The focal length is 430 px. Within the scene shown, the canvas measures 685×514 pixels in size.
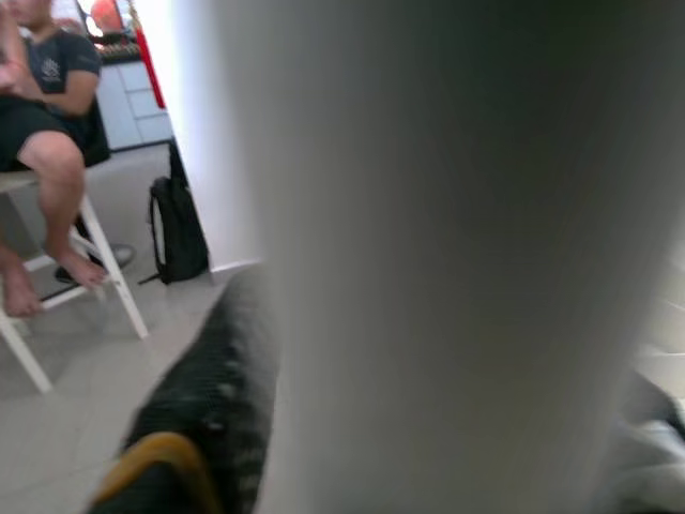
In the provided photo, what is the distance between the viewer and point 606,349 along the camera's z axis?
7.3cm

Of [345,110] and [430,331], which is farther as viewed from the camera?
[430,331]

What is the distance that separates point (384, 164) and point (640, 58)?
37mm

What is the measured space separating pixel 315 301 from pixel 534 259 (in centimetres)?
4.0

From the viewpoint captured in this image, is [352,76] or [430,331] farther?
[430,331]

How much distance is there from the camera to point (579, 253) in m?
0.074

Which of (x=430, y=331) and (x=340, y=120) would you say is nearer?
(x=340, y=120)

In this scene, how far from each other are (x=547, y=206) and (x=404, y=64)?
0.028m

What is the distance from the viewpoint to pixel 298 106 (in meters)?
0.072

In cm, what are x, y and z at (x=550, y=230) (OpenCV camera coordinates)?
(3.1, -0.3, 6.4)

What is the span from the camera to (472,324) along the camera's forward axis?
0.279 ft

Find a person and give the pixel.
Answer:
(43,119)

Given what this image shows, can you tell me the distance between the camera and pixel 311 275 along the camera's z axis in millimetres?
82

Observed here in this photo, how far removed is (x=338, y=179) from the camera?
70mm

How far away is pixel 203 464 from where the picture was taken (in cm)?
7.9

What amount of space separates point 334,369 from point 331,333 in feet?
0.042

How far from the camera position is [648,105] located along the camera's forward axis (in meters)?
0.062

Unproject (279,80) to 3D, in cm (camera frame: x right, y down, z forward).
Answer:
(-1.1, -2.9, 7.2)

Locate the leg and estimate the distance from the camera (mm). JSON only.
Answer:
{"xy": [461, 257], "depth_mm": 66}
